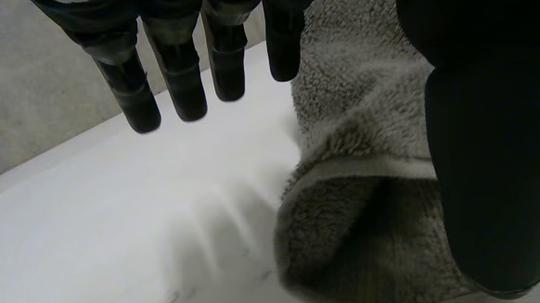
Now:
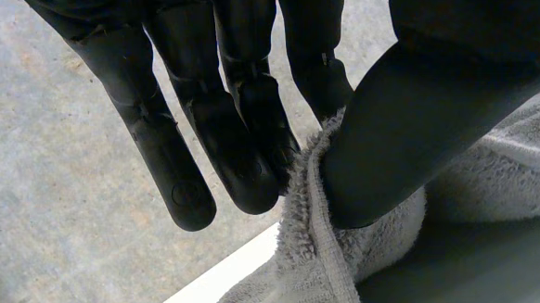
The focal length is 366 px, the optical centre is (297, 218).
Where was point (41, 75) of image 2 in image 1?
out of view
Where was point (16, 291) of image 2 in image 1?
out of view
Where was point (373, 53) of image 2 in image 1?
out of view
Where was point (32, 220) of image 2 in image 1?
out of view
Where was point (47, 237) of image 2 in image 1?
out of view
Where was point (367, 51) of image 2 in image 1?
out of view
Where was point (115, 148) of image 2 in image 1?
out of view
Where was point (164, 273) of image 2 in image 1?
[88, 100]
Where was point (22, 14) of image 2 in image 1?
out of view
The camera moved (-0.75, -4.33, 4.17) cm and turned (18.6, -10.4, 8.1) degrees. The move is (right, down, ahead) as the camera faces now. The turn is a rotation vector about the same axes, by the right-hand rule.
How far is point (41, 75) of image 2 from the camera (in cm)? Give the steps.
In image 1: out of view, so can't triangulate
Depth ≈ 57.2 cm
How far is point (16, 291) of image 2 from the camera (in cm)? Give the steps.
In image 1: out of view, so can't triangulate
Depth ≈ 58.6 cm
